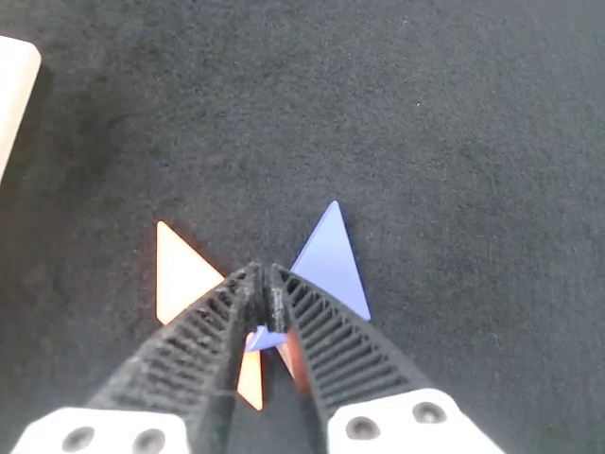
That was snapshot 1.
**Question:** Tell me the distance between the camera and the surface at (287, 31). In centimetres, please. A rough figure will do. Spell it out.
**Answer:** Twenty-one centimetres.

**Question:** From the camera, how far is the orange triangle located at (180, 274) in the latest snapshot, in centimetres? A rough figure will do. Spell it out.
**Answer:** Sixteen centimetres.

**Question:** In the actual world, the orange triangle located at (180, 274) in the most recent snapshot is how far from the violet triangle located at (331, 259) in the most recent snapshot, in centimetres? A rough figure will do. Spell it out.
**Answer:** Six centimetres.

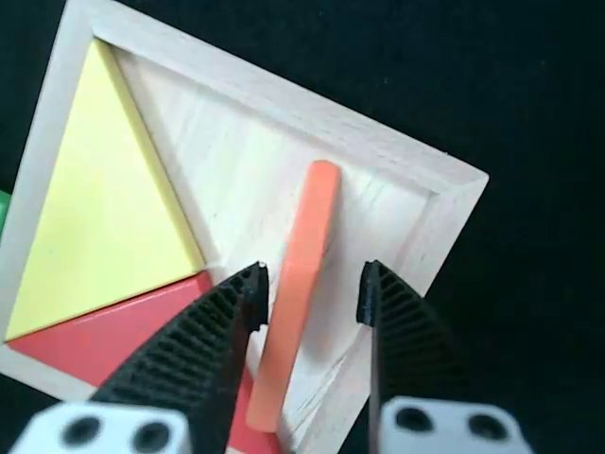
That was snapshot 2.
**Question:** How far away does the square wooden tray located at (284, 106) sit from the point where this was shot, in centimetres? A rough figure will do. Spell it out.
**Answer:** Thirteen centimetres.

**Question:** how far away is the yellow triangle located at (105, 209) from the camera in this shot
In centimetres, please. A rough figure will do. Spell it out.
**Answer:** Thirteen centimetres.

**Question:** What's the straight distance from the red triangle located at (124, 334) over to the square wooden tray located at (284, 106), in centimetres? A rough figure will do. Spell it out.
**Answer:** Nine centimetres.

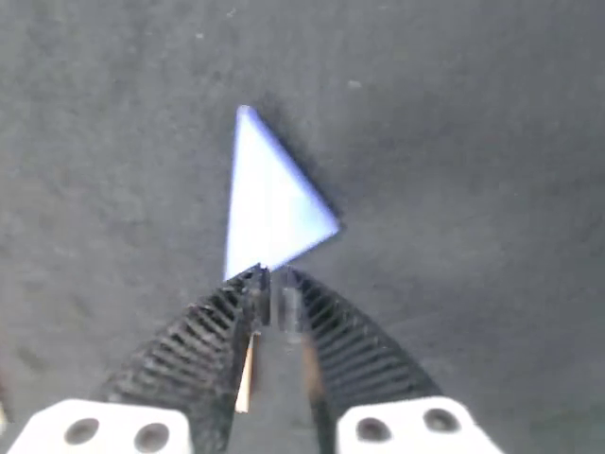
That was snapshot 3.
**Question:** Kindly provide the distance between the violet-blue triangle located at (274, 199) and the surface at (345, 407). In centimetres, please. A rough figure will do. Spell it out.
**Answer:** Eight centimetres.

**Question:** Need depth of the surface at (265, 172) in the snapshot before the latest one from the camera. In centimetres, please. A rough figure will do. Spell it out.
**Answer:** Thirteen centimetres.

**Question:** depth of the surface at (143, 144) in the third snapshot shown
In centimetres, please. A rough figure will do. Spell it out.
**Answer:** Fourteen centimetres.

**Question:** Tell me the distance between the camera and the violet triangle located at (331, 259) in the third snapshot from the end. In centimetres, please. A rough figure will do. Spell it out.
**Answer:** Sixteen centimetres.

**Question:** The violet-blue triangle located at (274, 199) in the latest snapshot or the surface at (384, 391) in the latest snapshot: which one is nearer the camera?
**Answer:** The surface at (384, 391) in the latest snapshot.

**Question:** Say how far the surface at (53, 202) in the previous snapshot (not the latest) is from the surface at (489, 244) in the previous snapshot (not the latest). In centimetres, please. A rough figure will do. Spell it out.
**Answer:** Fourteen centimetres.

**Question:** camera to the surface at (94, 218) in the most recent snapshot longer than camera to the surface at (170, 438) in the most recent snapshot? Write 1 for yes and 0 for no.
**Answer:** 1

